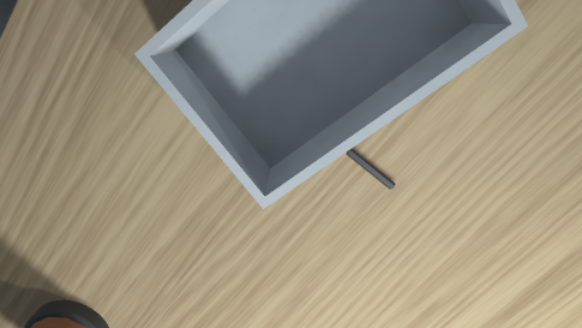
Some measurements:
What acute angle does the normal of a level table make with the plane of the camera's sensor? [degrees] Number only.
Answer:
72
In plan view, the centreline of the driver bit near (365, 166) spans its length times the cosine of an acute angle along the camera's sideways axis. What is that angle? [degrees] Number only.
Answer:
39
